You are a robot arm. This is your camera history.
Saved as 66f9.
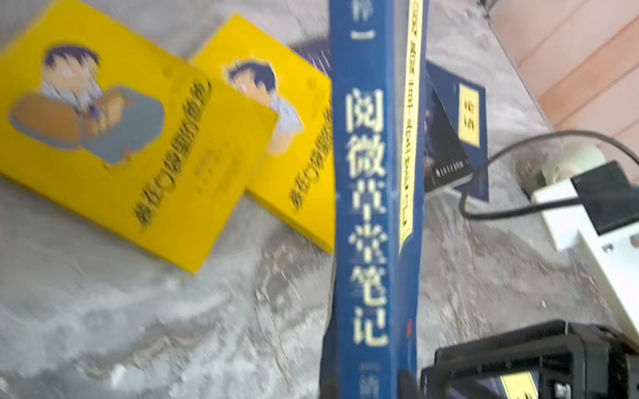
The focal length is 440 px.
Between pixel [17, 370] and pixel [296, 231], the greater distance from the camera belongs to pixel [296, 231].
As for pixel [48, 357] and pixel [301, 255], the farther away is pixel [301, 255].
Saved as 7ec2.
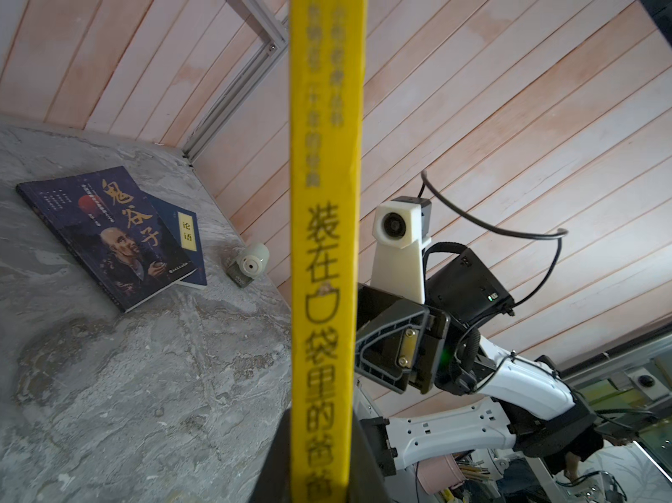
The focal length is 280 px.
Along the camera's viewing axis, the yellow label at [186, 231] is 0.549 m out.
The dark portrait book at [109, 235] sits 0.395 m from the camera.
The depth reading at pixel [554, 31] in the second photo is 0.611 m.
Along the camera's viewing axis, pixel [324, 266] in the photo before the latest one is 0.408 m out.
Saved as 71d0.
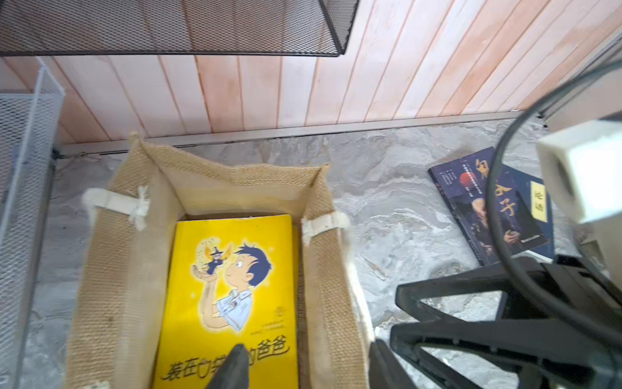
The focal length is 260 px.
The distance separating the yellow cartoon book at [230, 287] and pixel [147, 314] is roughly 0.084 m.
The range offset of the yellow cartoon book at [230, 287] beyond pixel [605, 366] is 0.194 m.
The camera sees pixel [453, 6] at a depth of 0.450 m.
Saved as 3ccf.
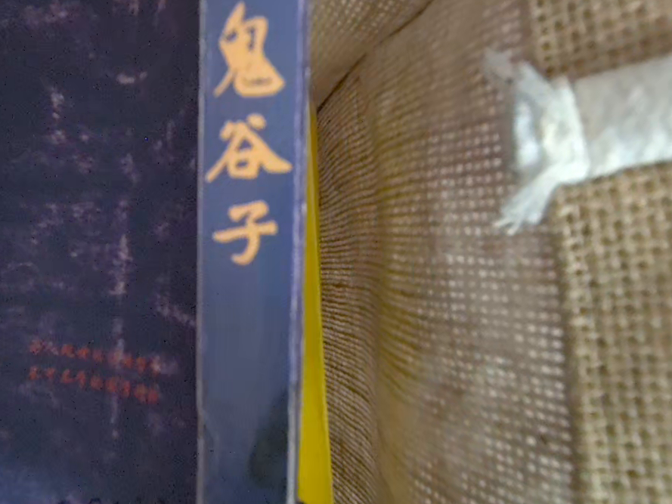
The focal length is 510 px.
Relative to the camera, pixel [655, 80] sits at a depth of 0.075 m.
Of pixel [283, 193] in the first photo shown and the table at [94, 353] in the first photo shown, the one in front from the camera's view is the table at [94, 353] in the first photo shown.
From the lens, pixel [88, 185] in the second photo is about 0.407 m away.
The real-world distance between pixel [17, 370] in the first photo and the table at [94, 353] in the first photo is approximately 0.040 m.
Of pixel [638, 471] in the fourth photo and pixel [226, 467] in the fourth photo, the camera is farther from pixel [638, 471] in the fourth photo.
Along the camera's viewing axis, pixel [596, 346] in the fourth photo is 0.086 m out.
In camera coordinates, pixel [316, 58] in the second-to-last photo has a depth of 0.469 m.
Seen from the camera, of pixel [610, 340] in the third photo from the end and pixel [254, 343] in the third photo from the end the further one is pixel [610, 340] in the third photo from the end.
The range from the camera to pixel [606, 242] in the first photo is 0.195 m.
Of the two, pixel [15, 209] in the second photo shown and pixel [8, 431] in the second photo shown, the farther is pixel [15, 209] in the second photo shown.
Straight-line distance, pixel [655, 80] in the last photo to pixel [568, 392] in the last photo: 0.045 m.
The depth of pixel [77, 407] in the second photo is 0.280 m.
